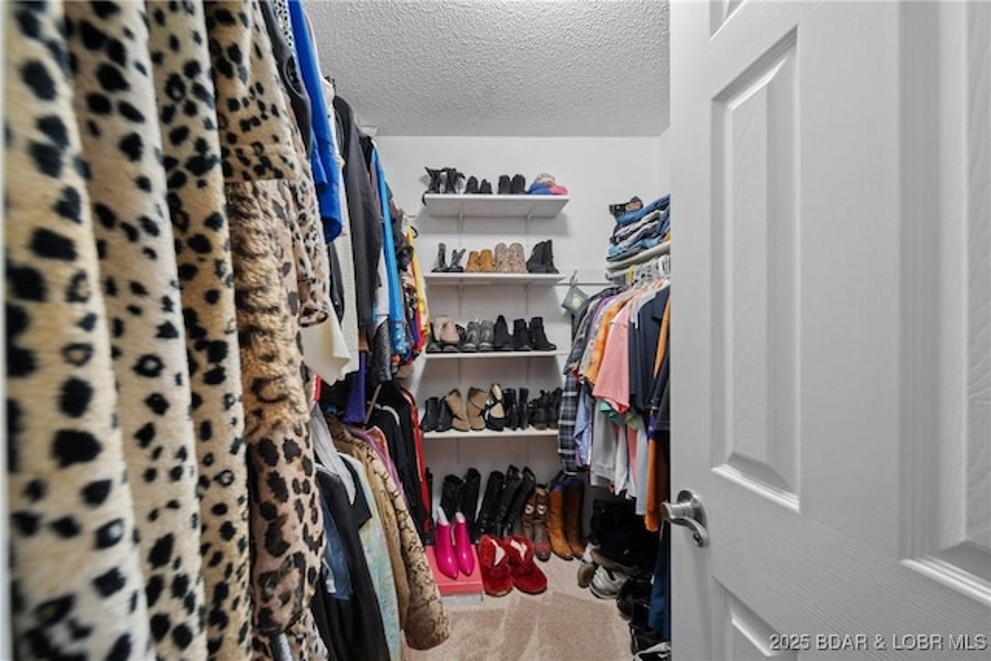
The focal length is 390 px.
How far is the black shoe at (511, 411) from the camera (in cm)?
205.1
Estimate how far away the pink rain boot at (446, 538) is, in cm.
170.8
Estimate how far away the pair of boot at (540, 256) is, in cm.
202.7
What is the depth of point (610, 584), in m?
1.619
